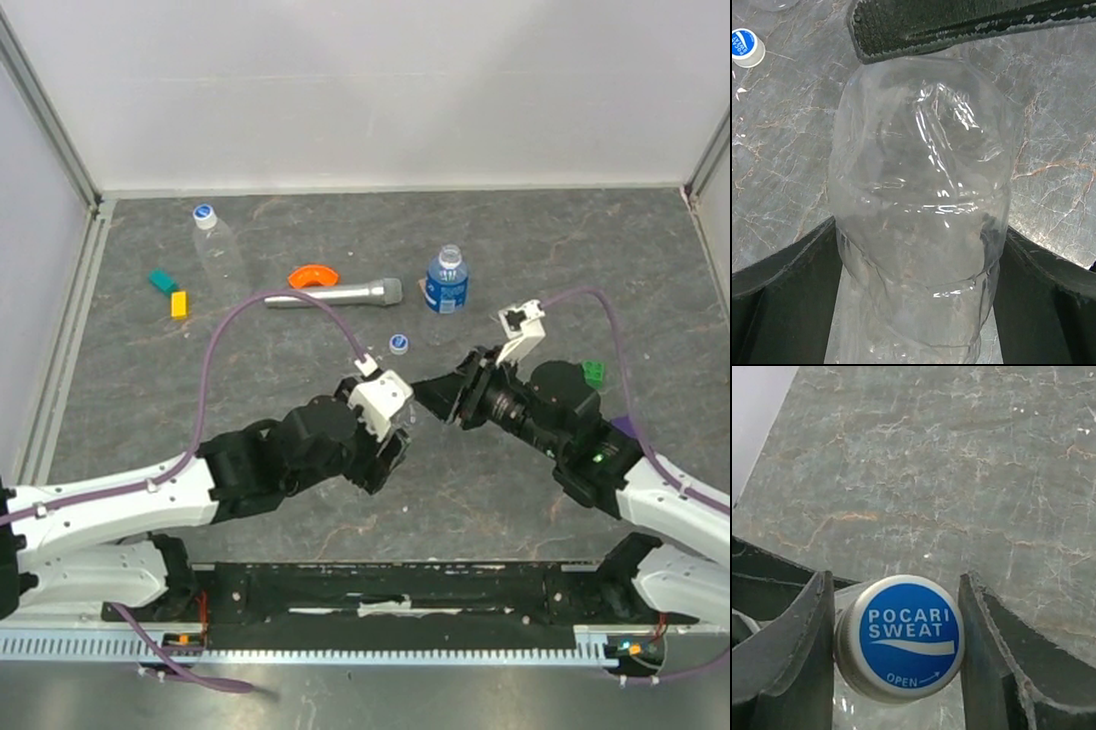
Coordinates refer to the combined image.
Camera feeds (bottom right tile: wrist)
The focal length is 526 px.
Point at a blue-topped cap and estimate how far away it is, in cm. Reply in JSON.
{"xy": [898, 638], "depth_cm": 12.0}
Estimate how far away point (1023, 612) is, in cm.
33.7
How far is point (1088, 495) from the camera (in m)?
0.33
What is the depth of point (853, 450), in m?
0.53
